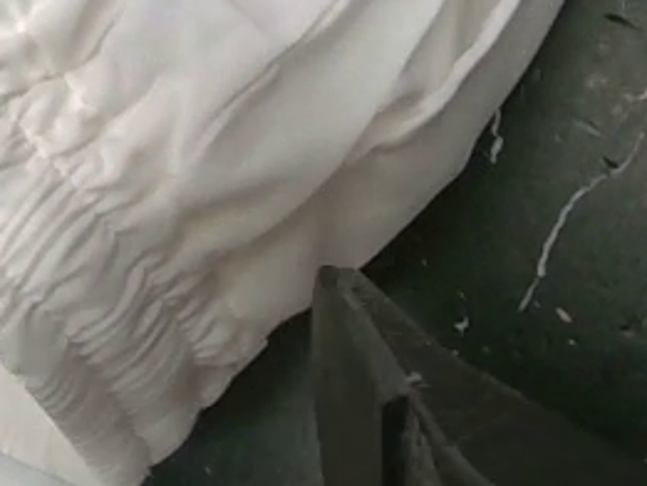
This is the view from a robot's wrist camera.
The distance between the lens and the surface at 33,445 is 23 centimeters.
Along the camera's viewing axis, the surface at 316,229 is 22 centimeters out.
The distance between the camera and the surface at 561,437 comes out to 9 centimeters.
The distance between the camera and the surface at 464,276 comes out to 29 centimeters.
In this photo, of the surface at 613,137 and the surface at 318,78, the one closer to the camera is the surface at 318,78.
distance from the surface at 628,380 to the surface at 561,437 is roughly 20 centimeters
